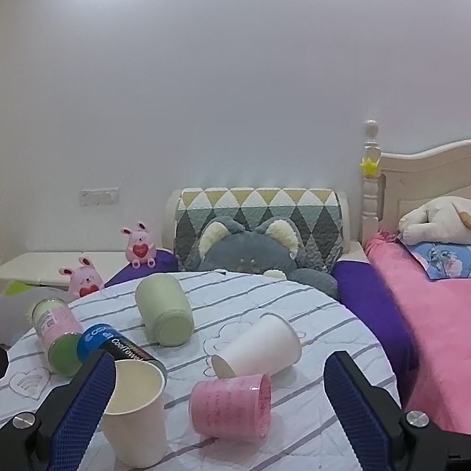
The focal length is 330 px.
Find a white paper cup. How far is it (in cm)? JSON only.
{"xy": [269, 345], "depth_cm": 34.7}
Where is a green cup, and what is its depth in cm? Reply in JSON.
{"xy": [164, 308], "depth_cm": 43.4}
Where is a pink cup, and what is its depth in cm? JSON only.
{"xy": [234, 407], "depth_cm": 26.4}
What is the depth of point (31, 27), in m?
1.246
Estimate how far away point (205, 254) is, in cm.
116.5
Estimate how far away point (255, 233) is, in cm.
113.2
